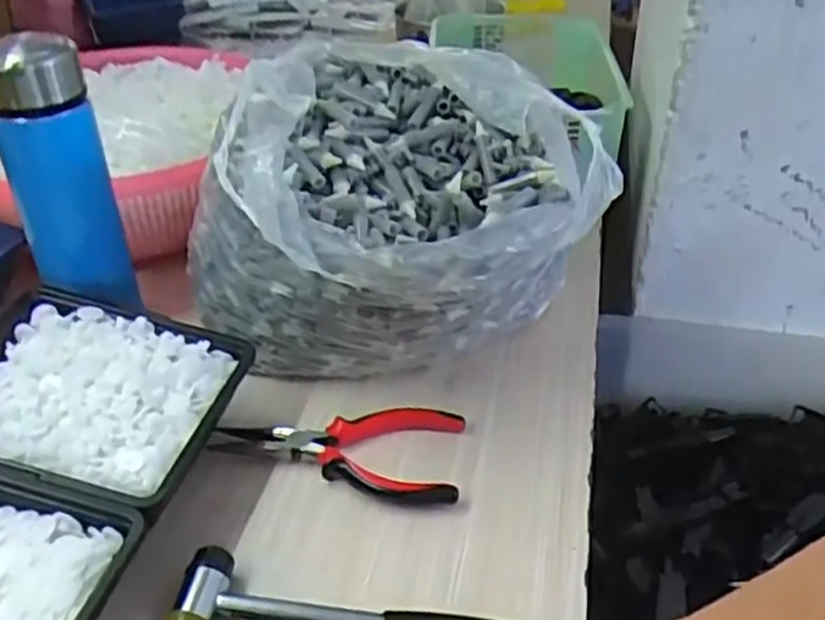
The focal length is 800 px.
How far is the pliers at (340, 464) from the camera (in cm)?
51.3
